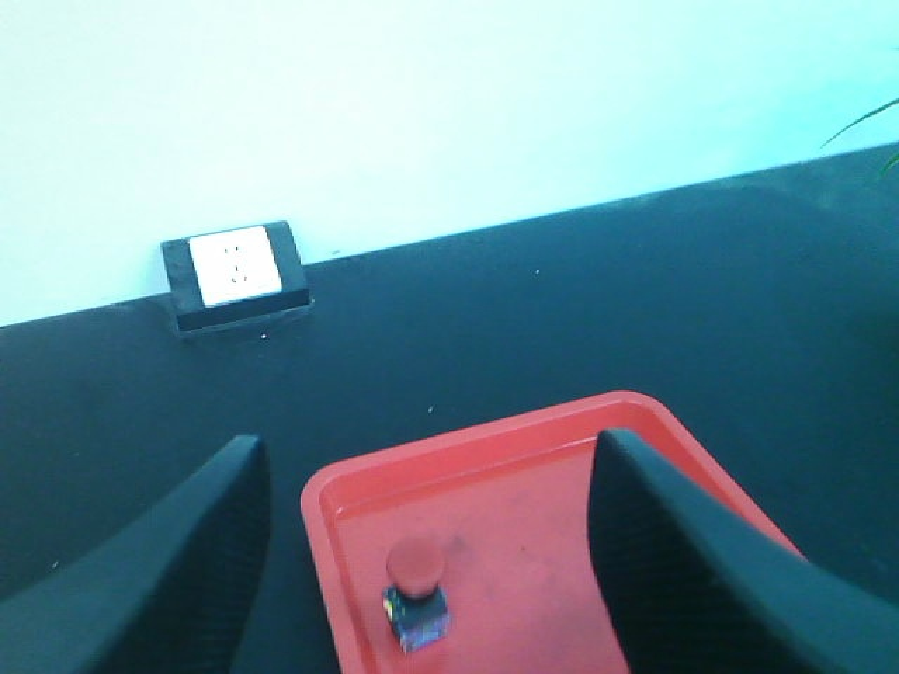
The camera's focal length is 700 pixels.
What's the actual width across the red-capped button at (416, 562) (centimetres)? 3.6
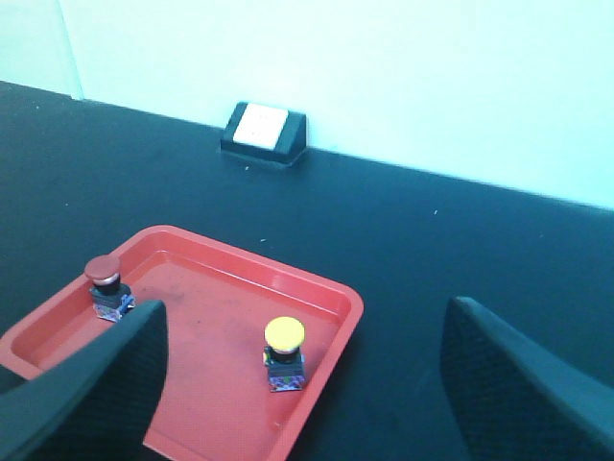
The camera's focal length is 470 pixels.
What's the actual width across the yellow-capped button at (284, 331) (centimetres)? 3.8
